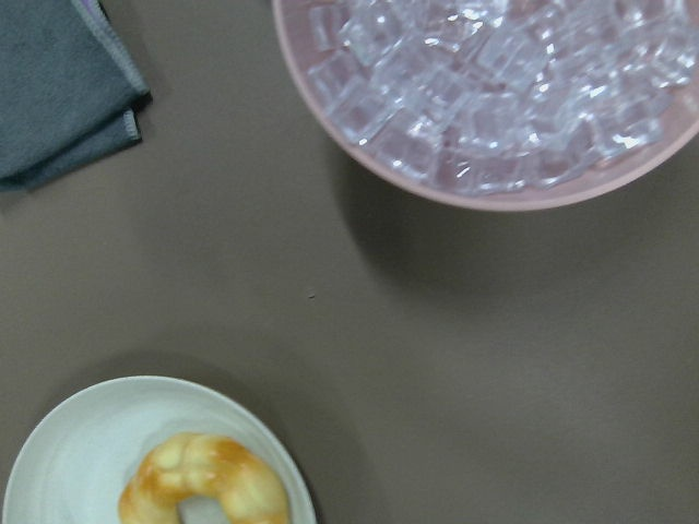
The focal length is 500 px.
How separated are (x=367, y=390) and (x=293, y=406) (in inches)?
2.05

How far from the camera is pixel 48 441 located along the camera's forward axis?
0.35 metres

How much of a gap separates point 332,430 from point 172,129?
0.23 m

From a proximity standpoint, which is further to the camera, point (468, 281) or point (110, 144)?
point (110, 144)

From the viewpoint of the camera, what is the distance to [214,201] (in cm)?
34.5

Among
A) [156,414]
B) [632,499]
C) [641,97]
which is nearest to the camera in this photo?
[641,97]

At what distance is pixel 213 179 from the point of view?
0.34m

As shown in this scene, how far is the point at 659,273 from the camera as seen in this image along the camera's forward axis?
0.957 feet

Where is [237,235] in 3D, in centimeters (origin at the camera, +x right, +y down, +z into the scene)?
(-8.0, -1.6, 34.2)

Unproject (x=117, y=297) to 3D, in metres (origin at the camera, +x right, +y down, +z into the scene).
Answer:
(-0.170, 0.028, 0.359)

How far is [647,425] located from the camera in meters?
0.29

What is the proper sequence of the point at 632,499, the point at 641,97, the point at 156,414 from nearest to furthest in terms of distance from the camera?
the point at 641,97, the point at 632,499, the point at 156,414

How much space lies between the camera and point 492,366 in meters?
0.31

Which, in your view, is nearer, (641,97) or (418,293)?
(641,97)

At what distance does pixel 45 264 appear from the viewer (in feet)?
1.21

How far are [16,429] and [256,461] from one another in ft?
0.65

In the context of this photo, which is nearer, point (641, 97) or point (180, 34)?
point (641, 97)

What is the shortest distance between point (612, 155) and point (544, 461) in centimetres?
18.6

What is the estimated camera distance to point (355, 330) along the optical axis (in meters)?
0.33

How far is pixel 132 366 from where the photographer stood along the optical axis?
357mm

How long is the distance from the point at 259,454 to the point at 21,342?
0.20 meters

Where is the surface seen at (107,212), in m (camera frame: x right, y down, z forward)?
(-0.177, -0.033, 0.359)
